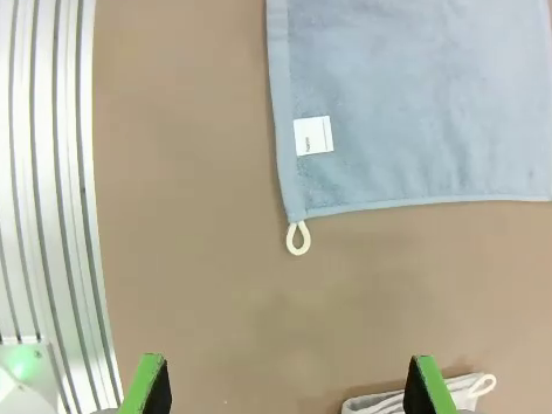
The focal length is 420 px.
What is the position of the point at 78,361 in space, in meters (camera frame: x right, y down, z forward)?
(-0.254, 0.192, 0.475)

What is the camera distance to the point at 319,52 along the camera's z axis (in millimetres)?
362

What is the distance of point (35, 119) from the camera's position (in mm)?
442

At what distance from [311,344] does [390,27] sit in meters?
0.313

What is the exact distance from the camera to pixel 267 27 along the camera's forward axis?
1.150 ft

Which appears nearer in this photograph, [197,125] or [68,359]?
[197,125]

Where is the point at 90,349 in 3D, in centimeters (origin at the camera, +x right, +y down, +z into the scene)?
(-23.5, 17.4, 47.7)

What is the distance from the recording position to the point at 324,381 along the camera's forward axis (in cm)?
39.4

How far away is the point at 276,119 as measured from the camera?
360 millimetres

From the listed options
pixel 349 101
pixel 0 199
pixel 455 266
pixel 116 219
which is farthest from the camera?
pixel 0 199

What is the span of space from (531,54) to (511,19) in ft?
0.155

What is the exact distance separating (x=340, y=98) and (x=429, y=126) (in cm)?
9.5

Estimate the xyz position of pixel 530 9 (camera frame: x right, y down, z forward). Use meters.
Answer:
(0.299, -0.244, 0.405)

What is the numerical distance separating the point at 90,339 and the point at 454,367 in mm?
438

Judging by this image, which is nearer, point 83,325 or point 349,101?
point 349,101

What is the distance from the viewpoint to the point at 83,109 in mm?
452

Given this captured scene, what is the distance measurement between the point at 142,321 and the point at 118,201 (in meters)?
0.107

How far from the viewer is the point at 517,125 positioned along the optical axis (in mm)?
411

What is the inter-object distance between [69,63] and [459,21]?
436 millimetres

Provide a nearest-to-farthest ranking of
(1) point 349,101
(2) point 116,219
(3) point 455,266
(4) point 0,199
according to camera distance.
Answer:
1. (2) point 116,219
2. (1) point 349,101
3. (3) point 455,266
4. (4) point 0,199

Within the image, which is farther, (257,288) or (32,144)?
(32,144)

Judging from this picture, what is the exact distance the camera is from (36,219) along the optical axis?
45.2 cm

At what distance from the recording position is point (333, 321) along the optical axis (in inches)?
15.31
